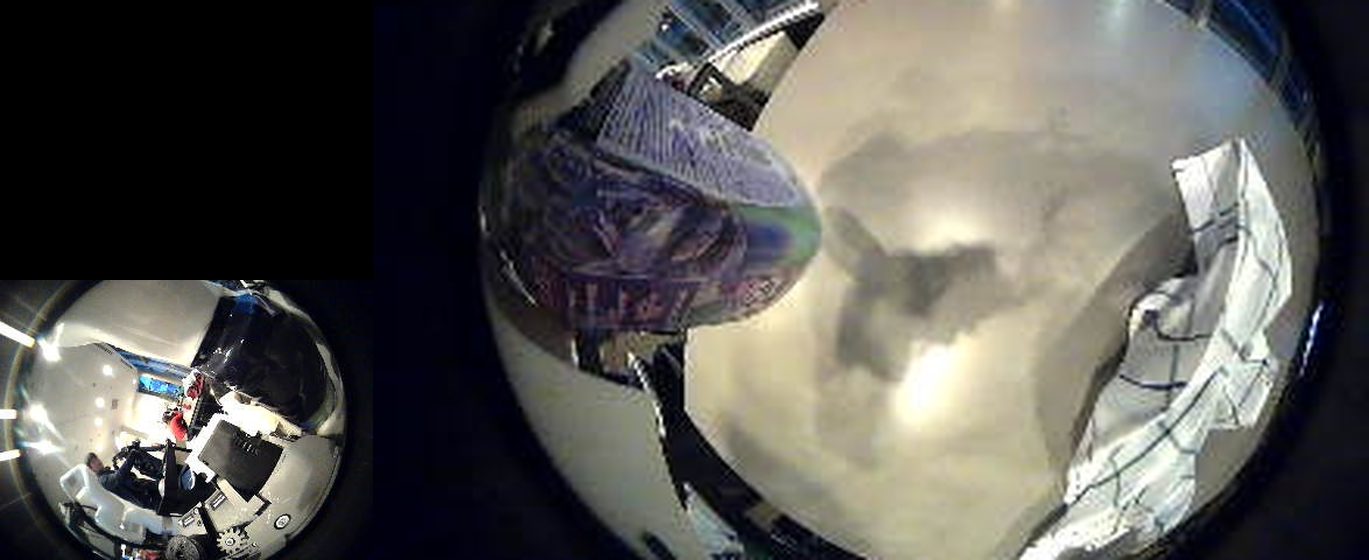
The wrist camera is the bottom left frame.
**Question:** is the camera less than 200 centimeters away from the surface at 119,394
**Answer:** no

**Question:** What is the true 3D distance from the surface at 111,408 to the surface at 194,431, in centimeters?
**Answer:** 439.9

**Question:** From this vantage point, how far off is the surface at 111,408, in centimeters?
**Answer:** 364.3

